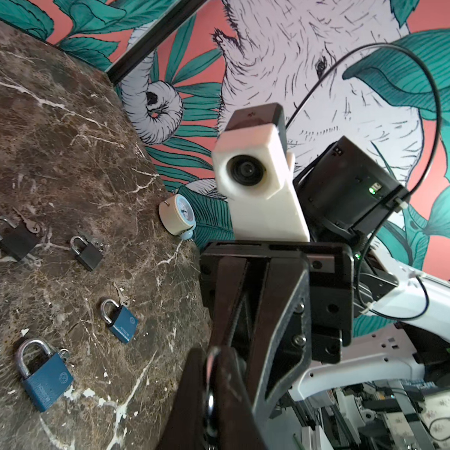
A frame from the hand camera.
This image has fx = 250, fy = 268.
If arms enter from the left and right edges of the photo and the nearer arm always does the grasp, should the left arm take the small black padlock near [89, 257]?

Yes.

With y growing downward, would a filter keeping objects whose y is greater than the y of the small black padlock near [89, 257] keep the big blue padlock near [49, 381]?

Yes.

